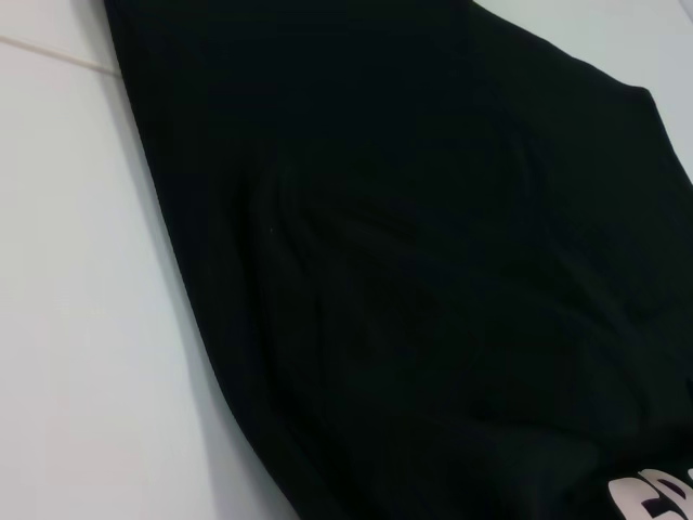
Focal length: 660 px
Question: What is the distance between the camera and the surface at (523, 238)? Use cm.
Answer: ~38 centimeters.

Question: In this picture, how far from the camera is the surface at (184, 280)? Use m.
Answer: ~0.24 meters.

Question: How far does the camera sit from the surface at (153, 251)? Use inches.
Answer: ~9 inches.

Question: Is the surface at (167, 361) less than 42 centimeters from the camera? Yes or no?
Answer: Yes.

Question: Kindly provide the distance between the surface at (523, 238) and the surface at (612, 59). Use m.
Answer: ~0.35 meters.

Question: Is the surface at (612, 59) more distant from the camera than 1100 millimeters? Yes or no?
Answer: No.

